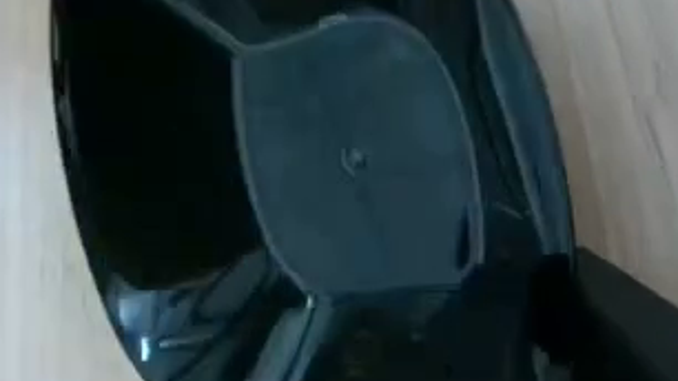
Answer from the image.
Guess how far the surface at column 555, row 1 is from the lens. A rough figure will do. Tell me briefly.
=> I'd estimate 117 millimetres.
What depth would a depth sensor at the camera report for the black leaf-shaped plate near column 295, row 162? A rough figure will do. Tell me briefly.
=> It's roughly 129 millimetres from the lens.
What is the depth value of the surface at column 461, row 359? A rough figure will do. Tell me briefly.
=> I'd say 70 millimetres.
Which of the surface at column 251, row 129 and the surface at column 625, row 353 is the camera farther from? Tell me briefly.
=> The surface at column 251, row 129 is further.
